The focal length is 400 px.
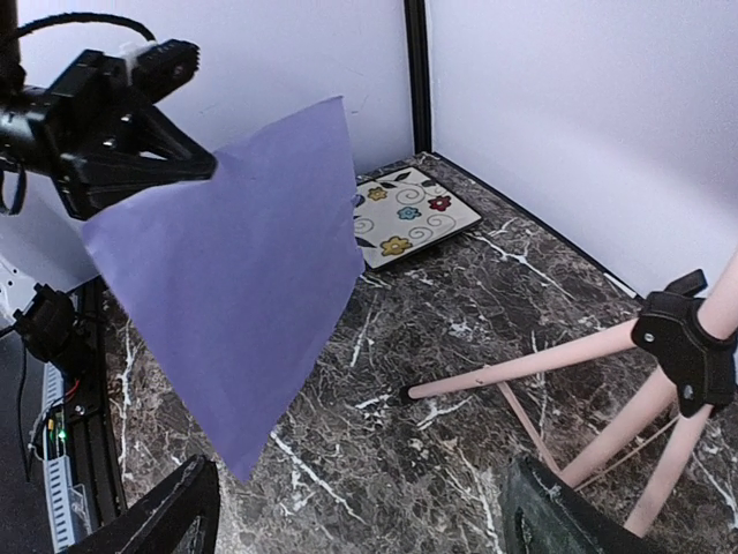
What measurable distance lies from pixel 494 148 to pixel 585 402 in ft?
1.527

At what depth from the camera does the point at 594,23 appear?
14.57 inches

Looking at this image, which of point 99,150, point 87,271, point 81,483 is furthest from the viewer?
point 87,271

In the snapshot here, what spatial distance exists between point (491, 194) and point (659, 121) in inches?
13.43

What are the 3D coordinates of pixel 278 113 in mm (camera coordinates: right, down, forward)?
(-143, -294, 659)

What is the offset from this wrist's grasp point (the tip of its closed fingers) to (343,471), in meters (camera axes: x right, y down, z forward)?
(-0.016, 0.146, 0.280)

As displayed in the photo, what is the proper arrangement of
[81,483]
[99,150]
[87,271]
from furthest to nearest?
[87,271], [81,483], [99,150]

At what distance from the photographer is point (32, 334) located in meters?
0.374

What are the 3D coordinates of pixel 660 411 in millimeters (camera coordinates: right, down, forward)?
(159, 70, 158)

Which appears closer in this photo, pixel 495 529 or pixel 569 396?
pixel 495 529

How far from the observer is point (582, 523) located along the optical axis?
6.0cm

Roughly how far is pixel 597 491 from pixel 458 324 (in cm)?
26.4

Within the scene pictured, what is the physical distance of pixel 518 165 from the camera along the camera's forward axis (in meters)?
0.626

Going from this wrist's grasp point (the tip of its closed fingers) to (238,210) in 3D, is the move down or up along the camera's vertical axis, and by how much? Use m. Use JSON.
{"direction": "up", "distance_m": 0.093}

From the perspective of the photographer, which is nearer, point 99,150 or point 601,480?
point 99,150

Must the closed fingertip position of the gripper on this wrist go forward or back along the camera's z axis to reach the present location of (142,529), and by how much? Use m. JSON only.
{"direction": "back", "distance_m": 0.033}

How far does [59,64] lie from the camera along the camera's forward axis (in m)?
0.412

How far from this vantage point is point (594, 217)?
0.519m

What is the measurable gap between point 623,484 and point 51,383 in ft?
2.547

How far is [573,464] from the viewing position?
246mm

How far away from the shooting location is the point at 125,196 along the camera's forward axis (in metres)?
0.199

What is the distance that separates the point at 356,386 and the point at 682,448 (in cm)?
35.6

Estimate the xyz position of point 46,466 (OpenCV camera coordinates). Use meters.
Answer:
(-0.422, 0.256, 0.377)

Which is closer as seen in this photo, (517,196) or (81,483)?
(81,483)

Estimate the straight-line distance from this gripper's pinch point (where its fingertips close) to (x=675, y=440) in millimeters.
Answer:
145

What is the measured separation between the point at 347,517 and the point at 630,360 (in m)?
0.380

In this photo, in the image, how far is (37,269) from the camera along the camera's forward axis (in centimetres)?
57.3
